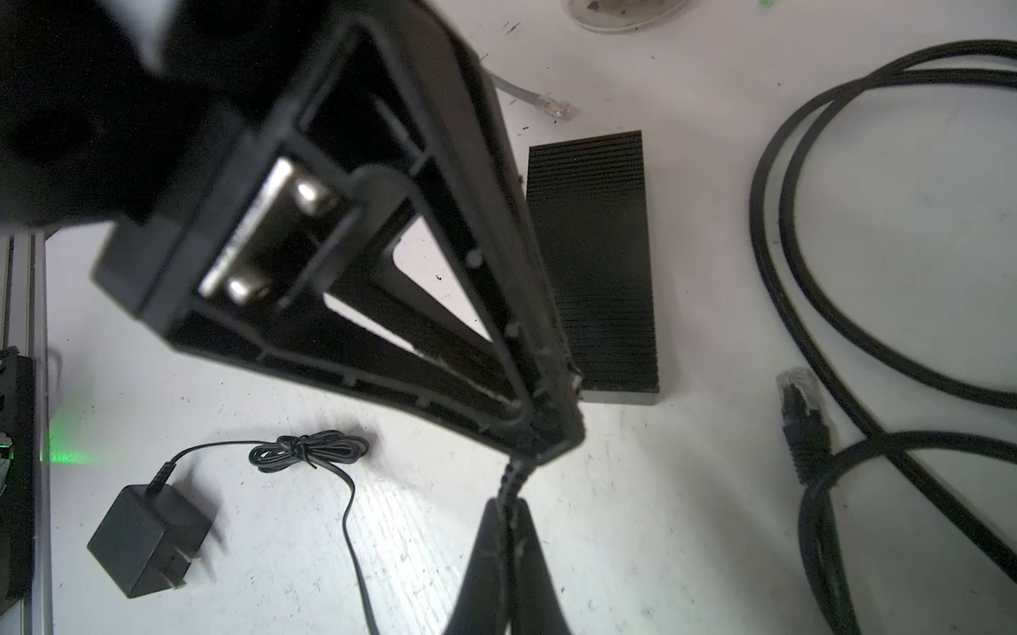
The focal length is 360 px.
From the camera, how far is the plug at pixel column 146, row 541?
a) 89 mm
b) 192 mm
b
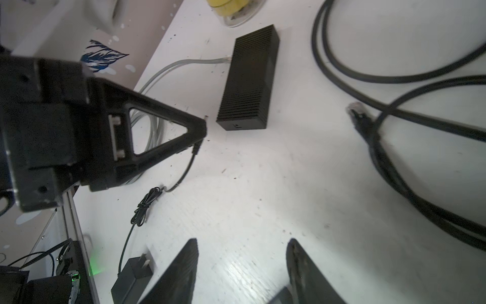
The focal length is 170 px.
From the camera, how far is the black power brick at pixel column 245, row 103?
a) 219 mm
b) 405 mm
a
